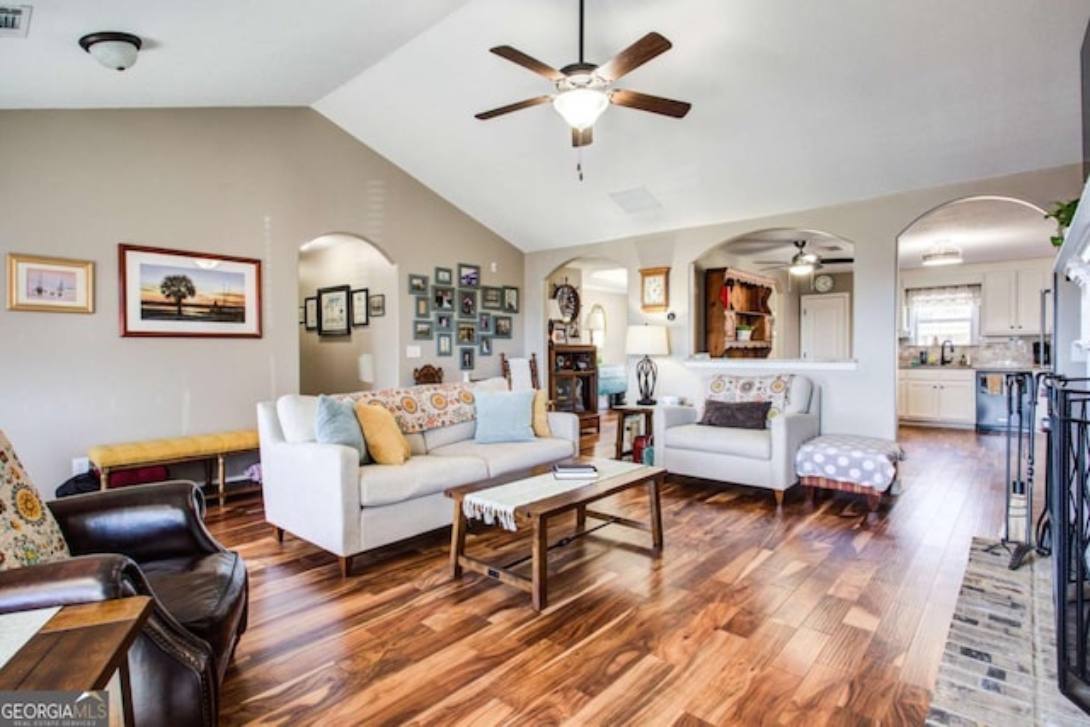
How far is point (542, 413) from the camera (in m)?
4.215
